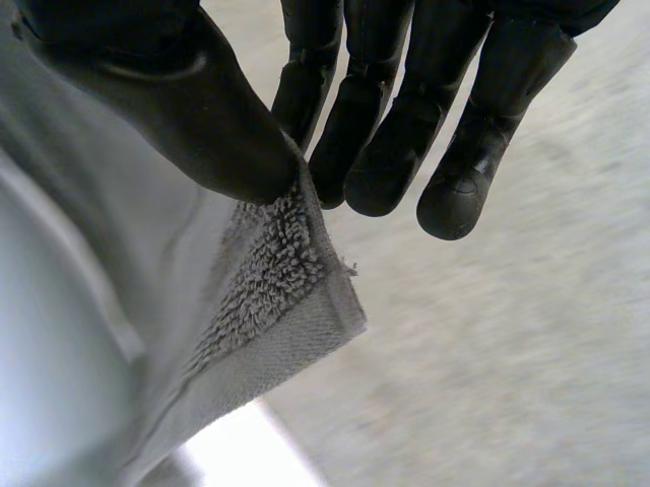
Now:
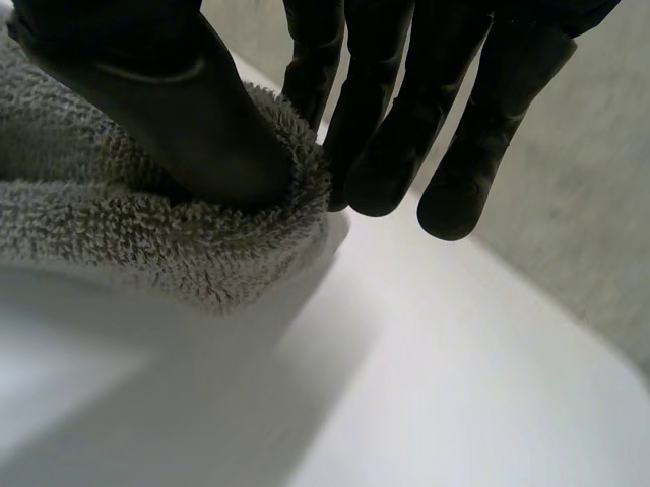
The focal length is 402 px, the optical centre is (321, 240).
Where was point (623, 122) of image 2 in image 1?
[429, 346]
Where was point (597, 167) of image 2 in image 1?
[406, 385]
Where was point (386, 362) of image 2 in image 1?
out of view
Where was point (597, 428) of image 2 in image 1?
out of view
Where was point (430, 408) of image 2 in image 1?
out of view
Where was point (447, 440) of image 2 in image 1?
out of view
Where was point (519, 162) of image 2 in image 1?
[337, 363]
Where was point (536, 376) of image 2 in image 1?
out of view
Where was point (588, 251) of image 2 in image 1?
[391, 471]
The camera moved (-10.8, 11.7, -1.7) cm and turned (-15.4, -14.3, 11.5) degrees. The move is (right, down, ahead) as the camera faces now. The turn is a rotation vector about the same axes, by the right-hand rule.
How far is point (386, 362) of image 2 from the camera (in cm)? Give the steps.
In image 1: out of view, so can't triangulate
Depth ≈ 28.4 cm
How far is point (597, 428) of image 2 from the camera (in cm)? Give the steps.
In image 1: out of view, so can't triangulate
Depth ≈ 35.8 cm
